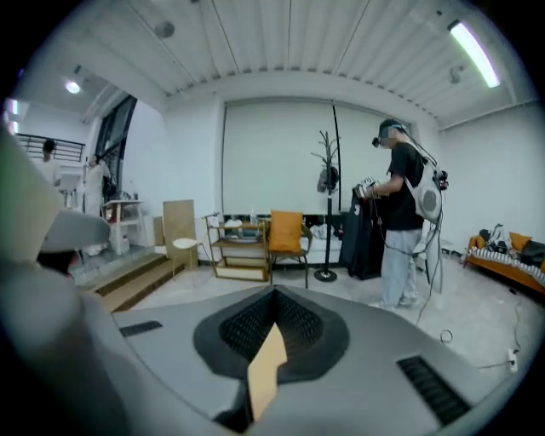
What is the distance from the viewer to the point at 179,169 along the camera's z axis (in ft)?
5.278

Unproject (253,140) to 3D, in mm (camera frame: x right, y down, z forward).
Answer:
(-328, -1207, 1717)

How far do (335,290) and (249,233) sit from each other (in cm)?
139.0

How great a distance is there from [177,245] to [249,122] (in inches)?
79.05

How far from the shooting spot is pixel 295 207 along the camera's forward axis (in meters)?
1.815

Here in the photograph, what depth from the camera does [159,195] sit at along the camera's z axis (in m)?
1.662

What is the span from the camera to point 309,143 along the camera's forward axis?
1.692 metres

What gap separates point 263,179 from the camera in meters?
1.787

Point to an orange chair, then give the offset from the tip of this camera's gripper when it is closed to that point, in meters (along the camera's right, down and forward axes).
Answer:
(284, 234), offset (0.117, 0.105, 1.365)

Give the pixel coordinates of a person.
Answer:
(399, 225)

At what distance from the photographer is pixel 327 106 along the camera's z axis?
159.1cm

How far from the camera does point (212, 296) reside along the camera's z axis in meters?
1.126

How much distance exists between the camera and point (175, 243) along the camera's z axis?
1.326m

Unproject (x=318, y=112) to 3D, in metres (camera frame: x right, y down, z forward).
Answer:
(0.672, -1.704, 1.616)

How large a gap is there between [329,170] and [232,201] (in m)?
1.386

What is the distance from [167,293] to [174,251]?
32.04 inches
